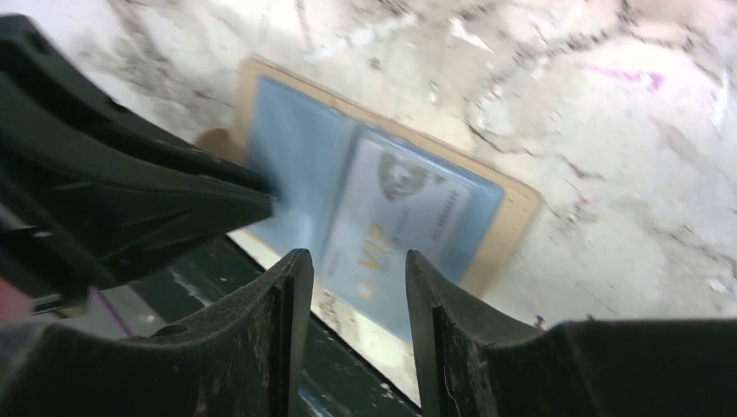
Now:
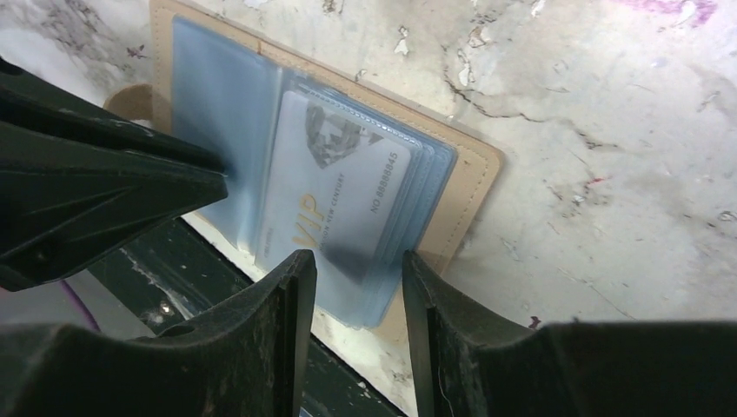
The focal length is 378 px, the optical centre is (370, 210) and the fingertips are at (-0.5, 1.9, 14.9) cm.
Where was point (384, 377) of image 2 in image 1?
[406, 377]
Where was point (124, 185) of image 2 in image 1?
[196, 204]
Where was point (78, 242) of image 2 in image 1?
[154, 251]
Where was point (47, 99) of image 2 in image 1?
[147, 133]
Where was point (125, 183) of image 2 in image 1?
[197, 202]
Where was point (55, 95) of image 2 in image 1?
[152, 130]
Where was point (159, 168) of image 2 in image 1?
[224, 191]
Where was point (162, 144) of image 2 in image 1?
[229, 170]
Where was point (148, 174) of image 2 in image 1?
[215, 194]
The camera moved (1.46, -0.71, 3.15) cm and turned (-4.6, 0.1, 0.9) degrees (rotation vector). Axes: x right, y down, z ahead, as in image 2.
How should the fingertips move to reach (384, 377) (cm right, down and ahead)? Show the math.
In image 1: (406, 377)
Lens distortion: small
Without the rotation = (406, 377) rotated by (4.6, -0.1, -0.9) degrees = (407, 341)
Shift in y = 341 - 377 = -36 px
Pixels from centre = 341 - 210 = 131 px
Depth = (focal length · move down - pixels from centre · move ahead) / shift = (378 · (-0.71) - 131 · 3.15) / (-36) = (-268.38 - 412.65) / (-36) = -681.03 / (-36) = 18.9 cm
Right of the camera = (x - centre x) · depth / focal length = (384 - 370) · 18.9 / 378 = 0.7 cm
Down from the camera = (y - centre y) · depth / focal length = (377 - 210) · 18.9 / 378 = 8.3 cm
From the fingertips = (right, down, depth) - fingertips = (0.7, 8.3, 18.9) - (-0.5, 1.9, 14.9) = (1.2, 6.4, 4.0) cm
Between the fingers? no
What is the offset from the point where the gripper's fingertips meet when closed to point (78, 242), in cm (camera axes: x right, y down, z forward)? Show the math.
In image 1: (154, 251)
Lens distortion: small
Without the rotation = (154, 251) rotated by (4.6, -0.1, -0.9) degrees = (155, 224)
Shift in x = 155 - 78 = 77 px
Pixels from centre = 155 - 370 = -215 px
Depth = (focal length · move right - pixels from centre · move ahead) / shift = (378 · 1.46 - (-215) · 3.15) / 77 = (551.88 - (-677.25)) / 77 = 1229.13 / 77 = 16.0 cm
Right of the camera = (x - centre x) · depth / focal length = (78 - 370) · 16.0 / 378 = -12.4 cm
Down from the camera = (y - centre y) · depth / focal length = (242 - 210) · 16.0 / 378 = 1.4 cm
From the fingertips = (right, down, depth) - fingertips = (-12.4, 1.4, 16.0) - (-0.5, 1.9, 14.9) = (-11.9, -0.5, 1.1) cm
Between the fingers? no
